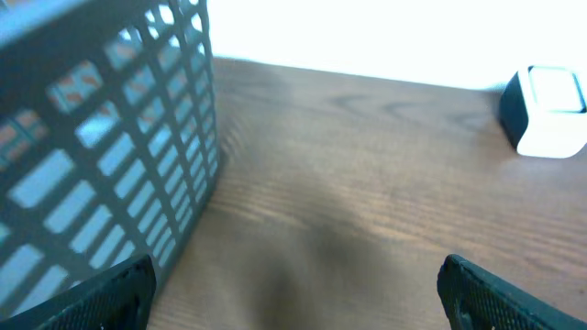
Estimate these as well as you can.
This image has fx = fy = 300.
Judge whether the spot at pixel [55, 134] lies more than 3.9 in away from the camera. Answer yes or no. Yes.
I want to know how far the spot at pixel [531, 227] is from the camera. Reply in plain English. The spot at pixel [531, 227] appears at a camera distance of 14.1 in.
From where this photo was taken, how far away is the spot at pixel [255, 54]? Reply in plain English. In this image, the depth of the spot at pixel [255, 54] is roughly 23.0 in.
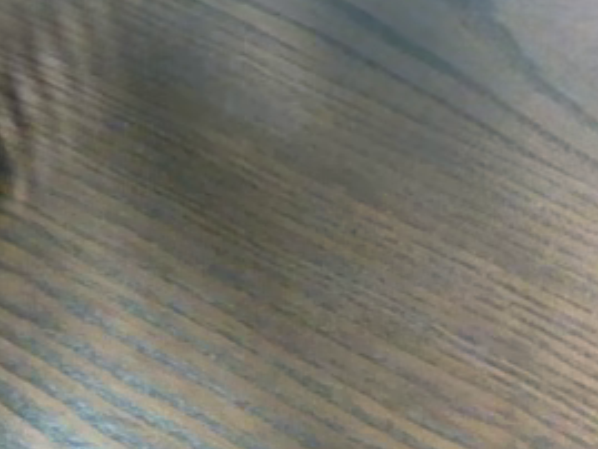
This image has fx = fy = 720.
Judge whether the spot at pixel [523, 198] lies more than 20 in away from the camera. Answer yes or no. No.
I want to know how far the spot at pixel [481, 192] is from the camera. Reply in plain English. The spot at pixel [481, 192] appears at a camera distance of 12.4 in.
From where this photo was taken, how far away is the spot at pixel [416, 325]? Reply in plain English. In this image, the depth of the spot at pixel [416, 325] is roughly 11.6 in.
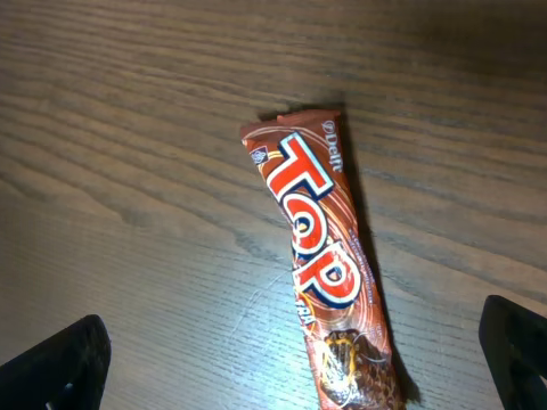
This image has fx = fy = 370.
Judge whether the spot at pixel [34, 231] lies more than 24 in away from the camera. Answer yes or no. No.
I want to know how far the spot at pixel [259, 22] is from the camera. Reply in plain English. The spot at pixel [259, 22] appears at a camera distance of 7.9 in.
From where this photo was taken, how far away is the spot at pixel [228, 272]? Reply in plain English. In this image, the depth of the spot at pixel [228, 272] is roughly 8.8 in.
